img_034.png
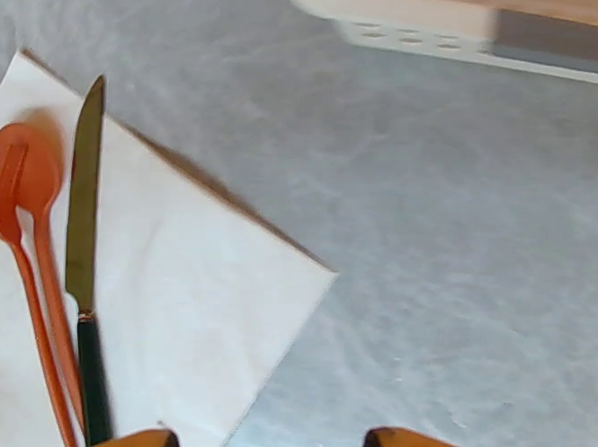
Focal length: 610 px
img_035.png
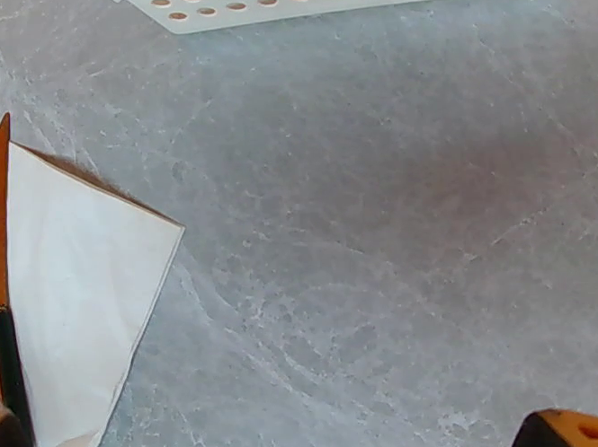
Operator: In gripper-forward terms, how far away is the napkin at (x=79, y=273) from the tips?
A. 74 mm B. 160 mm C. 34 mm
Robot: B
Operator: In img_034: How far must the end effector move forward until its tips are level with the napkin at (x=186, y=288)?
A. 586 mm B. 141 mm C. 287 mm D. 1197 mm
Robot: B
